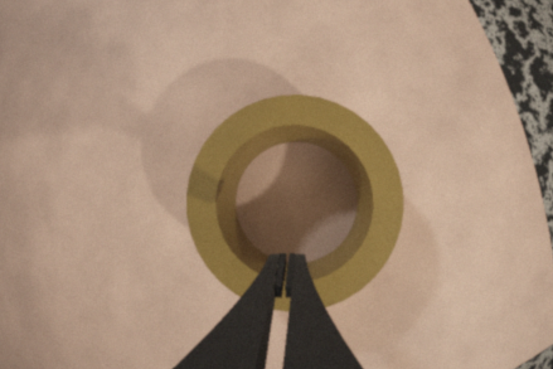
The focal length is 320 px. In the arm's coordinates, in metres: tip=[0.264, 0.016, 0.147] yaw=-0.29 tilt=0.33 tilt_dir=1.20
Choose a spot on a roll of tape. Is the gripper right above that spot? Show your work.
Roll of tape: pixel (284, 127)
Where the gripper would land: (294, 235)
Error right in the image ≈ -0.003 m
Error up in the image ≈ 0.059 m
Image right, in the arm's axes = (cos(yaw), sin(yaw)) = (cos(-0.29), sin(-0.29)) = (0.958, -0.286)
Image up, in the arm's axes = (-sin(yaw), cos(yaw)) = (0.286, 0.958)
Move = error right × image right + error up × image up = -0.003 × (0.958, -0.286) + 0.059 × (0.286, 0.958) = (0.014, 0.057) m
Target = tip + move = (0.264, 0.016) + (0.014, 0.057) = (0.278, 0.073) m
Distance to move = √(0.014² + 0.057²) = 0.059 m
Lined up (within 0.02 m)? 0.059 ≥ 0.02, so no
